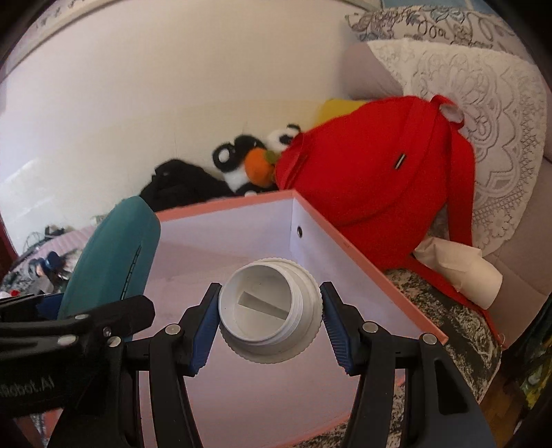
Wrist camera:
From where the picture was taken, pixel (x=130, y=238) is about 0.125 m away.
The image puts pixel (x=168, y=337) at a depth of 0.072 m.
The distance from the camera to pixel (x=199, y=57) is 0.480 m.
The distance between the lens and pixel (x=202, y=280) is 0.350 m.
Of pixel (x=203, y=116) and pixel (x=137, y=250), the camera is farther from pixel (x=203, y=116).
